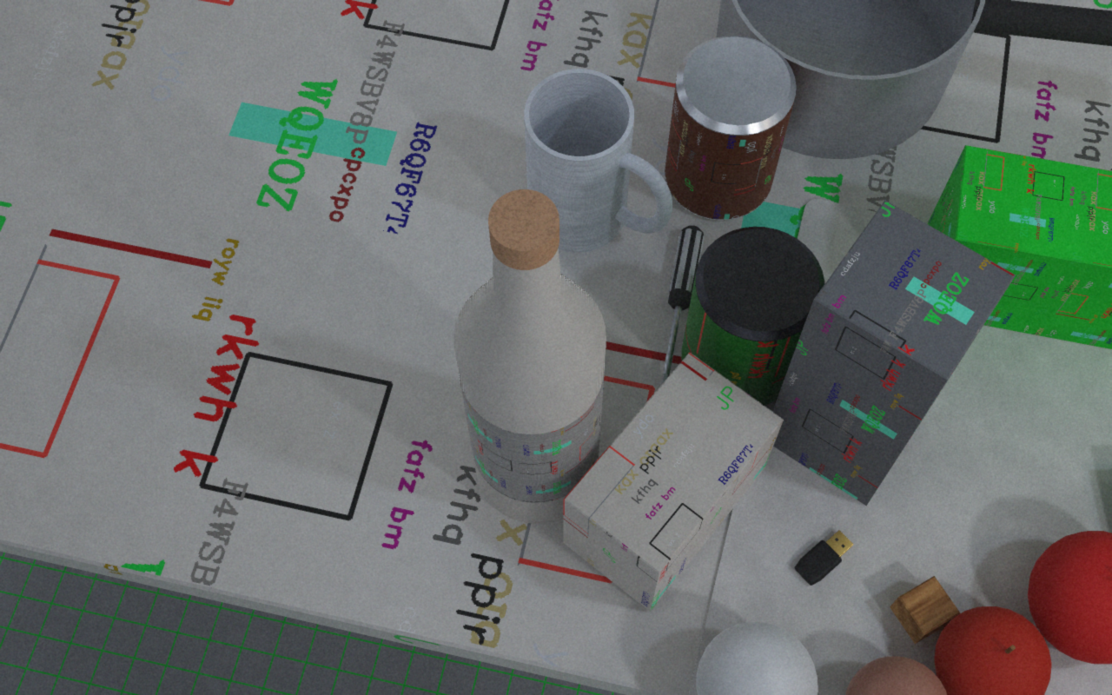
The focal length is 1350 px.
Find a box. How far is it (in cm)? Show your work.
Location: (669, 479)
Endpoints: (596, 568), (740, 388)
Size in pixels = √((740 − 596)² + (568 − 388)²) = 231 px
Physical size ≈ 13.6 cm
Distance = focal length × physical size ÷ size in pixels = 1350 × 13.6 ÷ 231 = 79.5 cm
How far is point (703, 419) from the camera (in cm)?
76.1
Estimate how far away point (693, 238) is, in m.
0.892
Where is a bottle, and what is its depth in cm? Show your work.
Location: (530, 366)
Endpoints: (455, 352), (604, 361)
Size in pixels = √((604 − 455)² + (361 − 352)²) = 149 px
Physical size ≈ 7.3 cm
Distance = focal length × physical size ÷ size in pixels = 1350 × 7.3 ÷ 149 = 66.1 cm
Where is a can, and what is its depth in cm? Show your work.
Location: (751, 307)
Endpoints: (720, 373), (778, 230)
Size in pixels = √((778 − 720)² + (373 − 230)²) = 154 px
Physical size ≈ 9.0 cm
Distance = focal length × physical size ÷ size in pixels = 1350 × 9.0 ÷ 154 = 78.9 cm
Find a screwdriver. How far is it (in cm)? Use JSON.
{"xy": [682, 283], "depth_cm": 87.8}
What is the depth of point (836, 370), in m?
0.715
